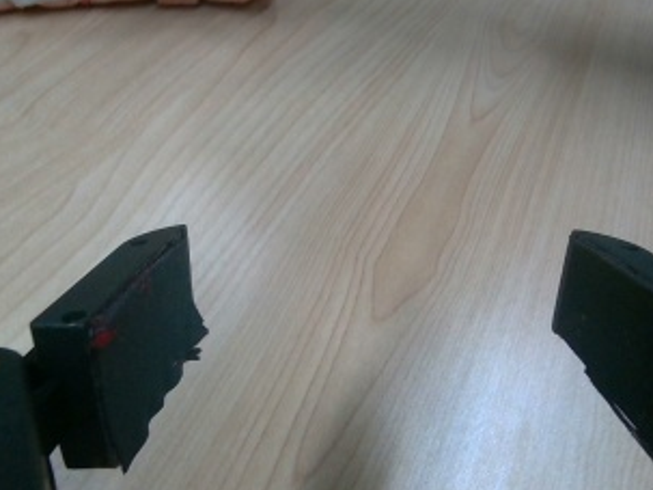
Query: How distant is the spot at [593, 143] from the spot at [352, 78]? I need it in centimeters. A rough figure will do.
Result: 13
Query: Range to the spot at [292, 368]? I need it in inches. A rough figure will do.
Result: 6
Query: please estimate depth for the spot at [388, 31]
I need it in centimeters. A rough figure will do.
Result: 28
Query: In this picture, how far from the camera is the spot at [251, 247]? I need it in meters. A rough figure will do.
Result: 0.18
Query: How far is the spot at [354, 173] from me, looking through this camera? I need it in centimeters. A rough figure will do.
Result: 21
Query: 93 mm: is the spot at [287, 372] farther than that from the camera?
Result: yes
